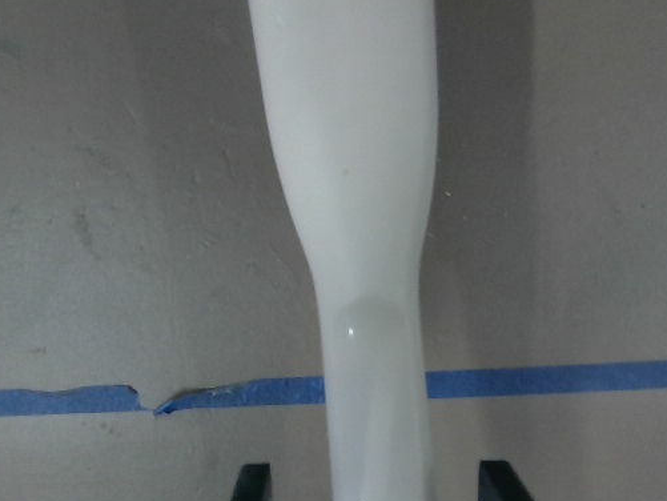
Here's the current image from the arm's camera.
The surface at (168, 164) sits 18.9 cm from the camera.
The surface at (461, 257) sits 19.4 cm from the camera.
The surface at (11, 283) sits 19.9 cm from the camera.
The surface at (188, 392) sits 20.6 cm from the camera.
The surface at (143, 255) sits 19.6 cm from the camera.
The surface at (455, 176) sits 18.8 cm from the camera.
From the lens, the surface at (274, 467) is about 21.2 cm away.
